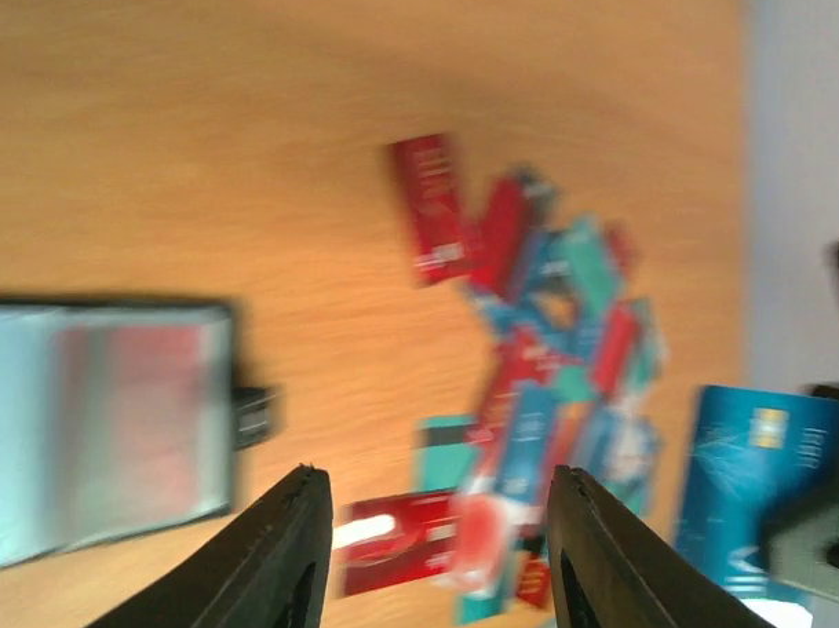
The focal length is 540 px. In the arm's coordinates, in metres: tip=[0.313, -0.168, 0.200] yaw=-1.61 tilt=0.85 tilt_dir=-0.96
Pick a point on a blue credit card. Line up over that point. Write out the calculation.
Blue credit card: at (763, 446)
Spot straight below the gripper: (159, 386)
Error right in the picture ≈ 0.103 m
Error up in the picture ≈ -0.003 m
Picture right, in the arm's axes = (cos(yaw), sin(yaw)) = (cos(-1.61), sin(-1.61)) = (-0.039, -0.999)
Picture up, in the arm's axes = (-sin(yaw), cos(yaw)) = (0.999, -0.039)
Move = error right × picture right + error up × picture up = 0.103 × (-0.039, -0.999) + (-0.003) × (0.999, -0.039) = (-0.007, -0.103) m
Target = tip + move = (0.313, -0.168) + (-0.007, -0.103) = (0.306, -0.271) m
Distance to move = √((-0.007)² + (-0.103)²) = 0.103 m
Lined up already (within 0.02 m)? 0.103 ≥ 0.02, so no
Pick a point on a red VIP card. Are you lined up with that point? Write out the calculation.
Red VIP card: at (411, 551)
Spot straight below the gripper: (159, 386)
Error right in the picture ≈ 0.150 m
Error up in the picture ≈ -0.116 m
Picture right, in the arm's axes = (cos(yaw), sin(yaw)) = (cos(-1.61), sin(-1.61)) = (-0.039, -0.999)
Picture up, in the arm's axes = (-sin(yaw), cos(yaw)) = (0.999, -0.039)
Move = error right × picture right + error up × picture up = 0.150 × (-0.039, -0.999) + (-0.116) × (0.999, -0.039) = (-0.122, -0.145) m
Target = tip + move = (0.313, -0.168) + (-0.122, -0.145) = (0.191, -0.313) m
Distance to move = √((-0.122)² + (-0.145)²) = 0.189 m
Lined up (within 0.02 m)? 0.189 ≥ 0.02, so no
